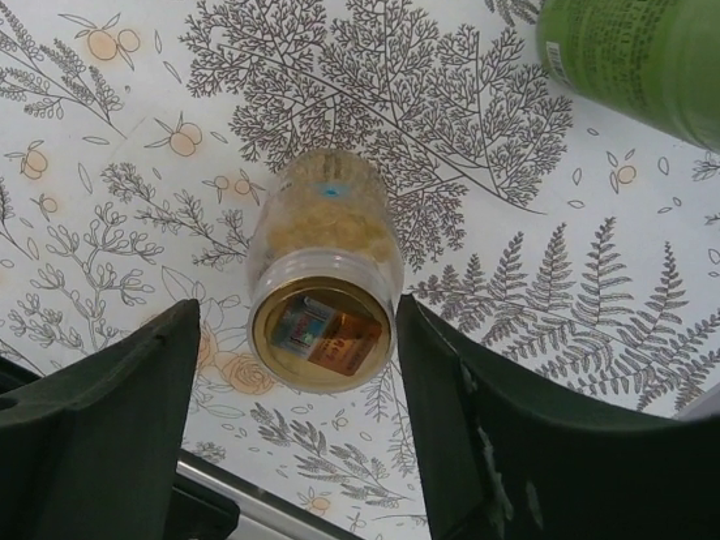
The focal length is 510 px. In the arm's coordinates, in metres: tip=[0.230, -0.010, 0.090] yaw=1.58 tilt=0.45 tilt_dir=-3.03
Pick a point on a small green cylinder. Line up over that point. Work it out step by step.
Small green cylinder: pixel (629, 26)
Where the gripper would land: (298, 310)
Offset right in the image ≈ 0.083 m
Offset up in the image ≈ 0.076 m
Image right, in the arm's axes = (cos(yaw), sin(yaw)) = (cos(1.58), sin(1.58)) = (-0.009, 1.000)
Image up, in the arm's axes = (-sin(yaw), cos(yaw)) = (-1.000, -0.009)
Move = offset right · image right + offset up · image up = 0.083 · (-0.009, 1.000) + 0.076 · (-1.000, -0.009) = (-0.077, 0.082) m
New position = tip + move = (0.230, -0.010) + (-0.077, 0.082) = (0.153, 0.072) m
Distance to move = √((-0.077)² + 0.082²) = 0.112 m
Lined up before moving (within 0.02 m)? 0.112 ≥ 0.02, so no
